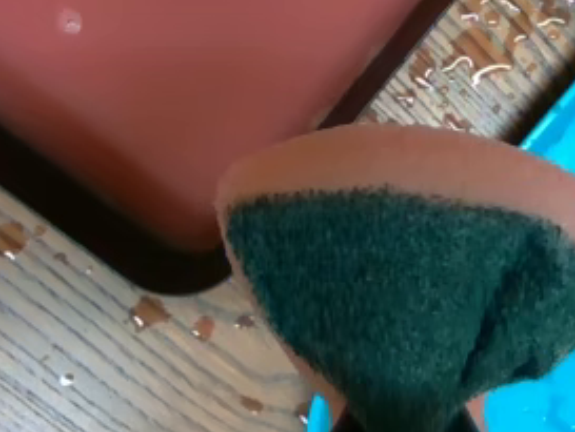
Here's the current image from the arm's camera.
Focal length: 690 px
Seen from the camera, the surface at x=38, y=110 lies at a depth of 10.1 in.
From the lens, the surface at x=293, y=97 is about 10.0 in away.
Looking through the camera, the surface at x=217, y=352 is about 11.0 in away.
